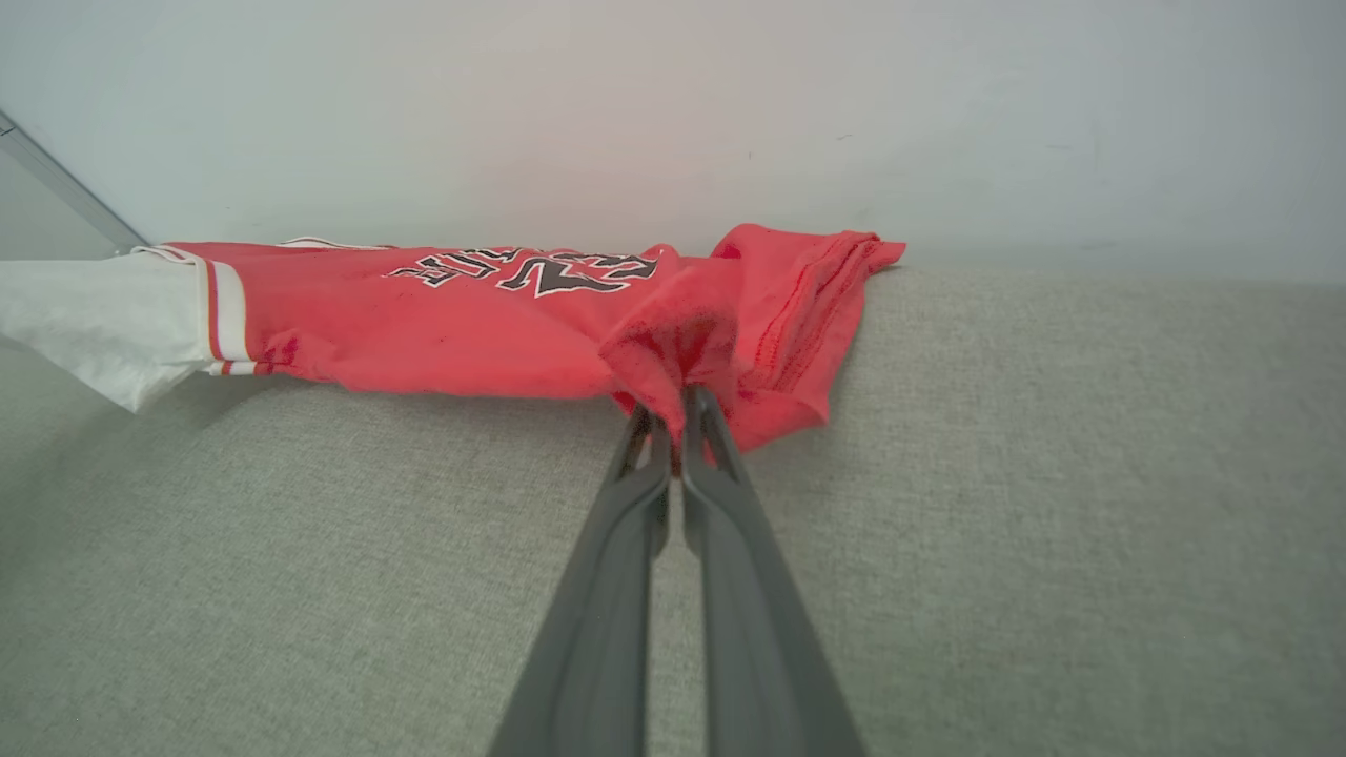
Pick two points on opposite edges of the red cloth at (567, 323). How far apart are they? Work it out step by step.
Actual size ~ 29.9 cm
Edge pixels: (203, 298), (849, 344)
Size in pixels = sqrt((849 - 203)**2 + (344 - 298)**2) = 648 px
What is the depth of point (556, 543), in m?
0.176
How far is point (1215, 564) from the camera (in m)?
0.139
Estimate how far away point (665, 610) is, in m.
0.155
